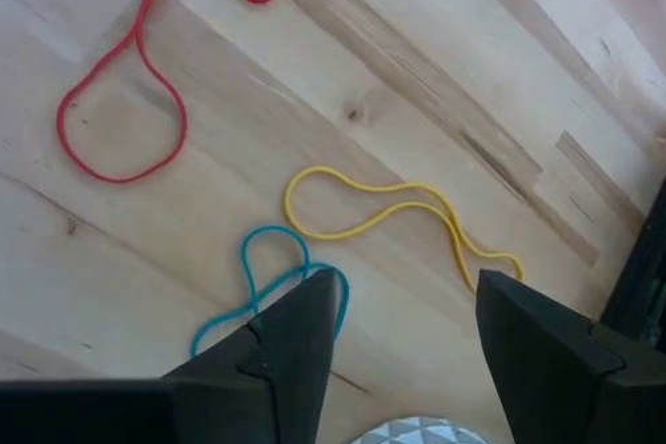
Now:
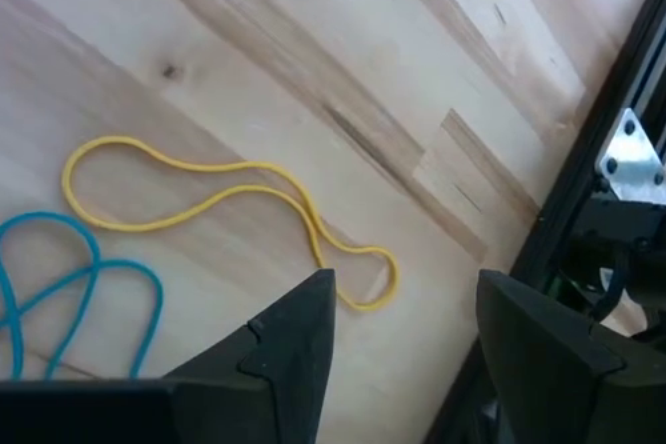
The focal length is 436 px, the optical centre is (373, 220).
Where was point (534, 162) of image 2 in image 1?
[639, 174]
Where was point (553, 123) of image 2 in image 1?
[654, 137]
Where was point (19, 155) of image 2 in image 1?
[257, 183]
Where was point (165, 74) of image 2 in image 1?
[350, 117]
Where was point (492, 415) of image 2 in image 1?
hidden
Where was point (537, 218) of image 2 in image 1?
[643, 225]
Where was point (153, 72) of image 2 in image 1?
[342, 116]
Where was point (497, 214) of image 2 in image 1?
[606, 223]
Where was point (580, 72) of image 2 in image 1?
out of view
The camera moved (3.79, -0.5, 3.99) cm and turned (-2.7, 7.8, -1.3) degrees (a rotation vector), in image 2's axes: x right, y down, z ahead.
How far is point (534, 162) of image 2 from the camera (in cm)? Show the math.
Match in image 1: (639, 174)
Lens distortion: small
With the camera's turn undone = (639, 174) rotated by (2.7, -7.8, 1.3) degrees = (566, 162)
Shift in x = 566 - 534 = 32 px
Pixels from centre = 566 - 373 = 193 px
Depth = (focal length * move right - pixels from centre * move ahead) / shift = (436 * 3.79 - 193 * 3.99) / 32 = (1652.44 - 770.07) / 32 = 882.37 / 32 = 27.6 cm
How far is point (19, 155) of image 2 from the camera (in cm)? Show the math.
Match in image 1: (257, 183)
Lens distortion: small
With the camera's turn undone = (257, 183) rotated by (2.7, -7.8, 1.3) degrees = (191, 156)
Shift in x = 191 - 19 = 172 px
Pixels from centre = 191 - 373 = -182 px
Depth = (focal length * move right - pixels from centre * move ahead) / shift = (436 * 3.79 - (-182) * 3.99) / 172 = (1652.44 - (-726.18)) / 172 = 2378.62 / 172 = 13.8 cm
